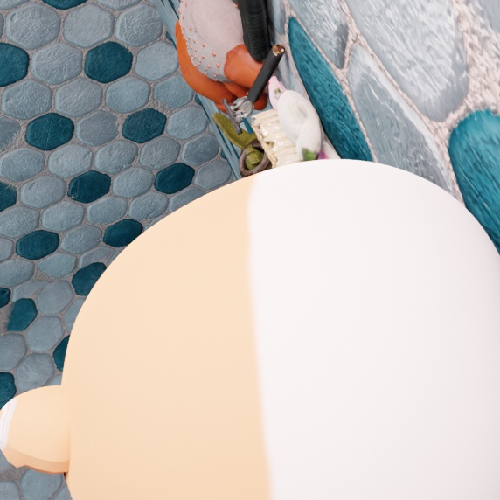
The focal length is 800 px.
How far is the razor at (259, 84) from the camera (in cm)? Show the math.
Edges: (281, 44), (234, 127)
Physical size across the line of sight ≈ 9.7 cm
Size in the image = √((281 − 234)² + (127 − 44)²) = 95 px
Depth = focal length × physical size / size in the image = 800 × 9.7 / 95 = 81.7 cm
